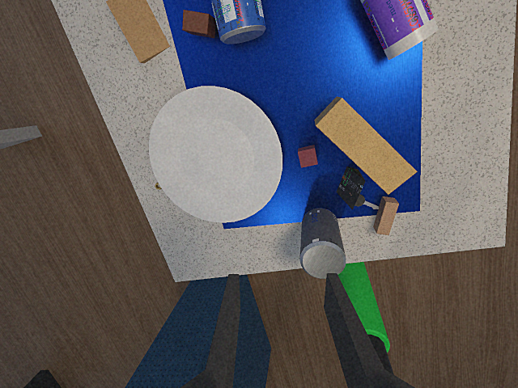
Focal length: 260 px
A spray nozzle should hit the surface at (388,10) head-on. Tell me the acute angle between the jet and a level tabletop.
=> 58°
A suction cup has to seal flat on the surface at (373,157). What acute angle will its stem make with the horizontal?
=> 90°
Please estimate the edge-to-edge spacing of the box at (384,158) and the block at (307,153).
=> 2.9 centimeters
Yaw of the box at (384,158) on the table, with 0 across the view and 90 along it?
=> 41°
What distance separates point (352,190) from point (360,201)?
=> 5.6 centimeters
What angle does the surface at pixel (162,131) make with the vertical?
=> 70°
